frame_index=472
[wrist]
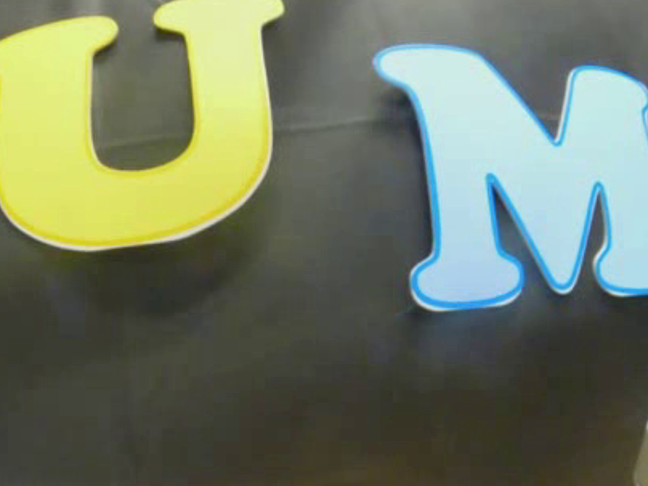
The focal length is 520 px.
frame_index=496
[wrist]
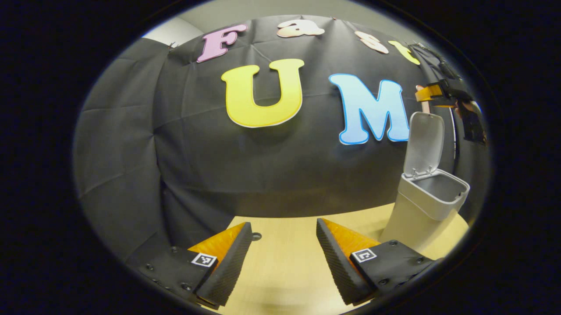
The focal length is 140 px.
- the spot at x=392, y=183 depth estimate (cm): 48.8
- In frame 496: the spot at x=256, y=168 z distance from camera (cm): 53.5
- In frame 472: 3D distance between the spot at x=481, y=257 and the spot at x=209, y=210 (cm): 27.6
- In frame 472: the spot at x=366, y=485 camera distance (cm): 48.6
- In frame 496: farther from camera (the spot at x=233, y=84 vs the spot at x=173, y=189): spot at x=173, y=189
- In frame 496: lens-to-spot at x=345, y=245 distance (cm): 7.8
